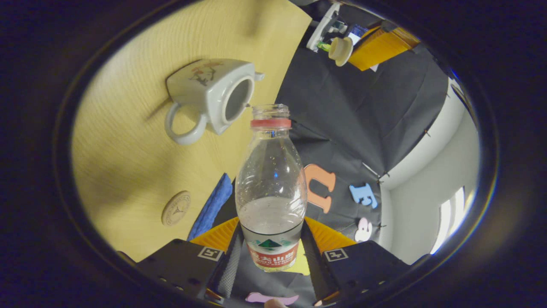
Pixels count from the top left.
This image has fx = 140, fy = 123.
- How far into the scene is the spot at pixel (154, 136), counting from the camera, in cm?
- approximately 10.6 centimetres
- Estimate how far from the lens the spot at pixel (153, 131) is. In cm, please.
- approximately 10.0 centimetres
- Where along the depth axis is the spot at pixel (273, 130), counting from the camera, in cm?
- approximately 9.5 centimetres
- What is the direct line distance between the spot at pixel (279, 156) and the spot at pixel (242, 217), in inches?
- approximately 2.4 inches
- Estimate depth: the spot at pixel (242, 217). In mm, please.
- approximately 104 millimetres
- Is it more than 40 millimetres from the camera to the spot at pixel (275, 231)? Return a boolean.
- true
